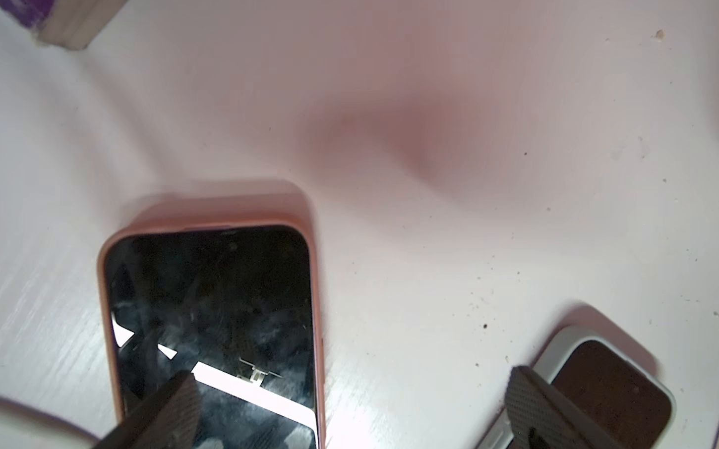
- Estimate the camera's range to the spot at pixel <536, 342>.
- Maybe 16.5 centimeters.
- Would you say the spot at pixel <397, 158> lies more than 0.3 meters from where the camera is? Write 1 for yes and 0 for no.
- 0
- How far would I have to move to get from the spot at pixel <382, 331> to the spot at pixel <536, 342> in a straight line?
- They're about 7.7 centimeters apart.
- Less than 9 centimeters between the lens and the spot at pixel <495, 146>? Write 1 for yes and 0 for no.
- 0
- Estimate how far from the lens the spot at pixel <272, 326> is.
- Its depth is about 12.9 centimeters.
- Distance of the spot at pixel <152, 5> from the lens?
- Depth: 11.0 centimeters.
